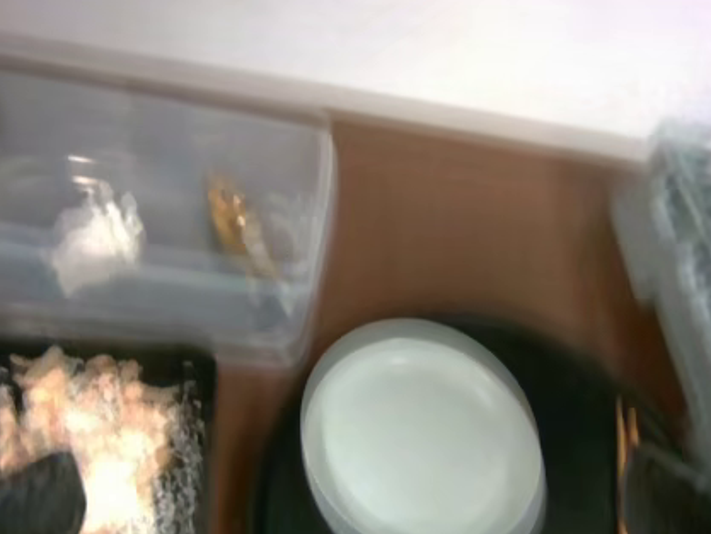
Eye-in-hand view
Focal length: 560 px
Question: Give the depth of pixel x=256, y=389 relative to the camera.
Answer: Its depth is about 440 millimetres.

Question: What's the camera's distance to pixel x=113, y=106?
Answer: The depth is 503 millimetres.

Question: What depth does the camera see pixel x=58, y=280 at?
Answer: Around 387 millimetres.

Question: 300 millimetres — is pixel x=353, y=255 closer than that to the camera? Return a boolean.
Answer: False

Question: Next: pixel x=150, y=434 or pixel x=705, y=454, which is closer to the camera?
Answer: Closer: pixel x=150, y=434

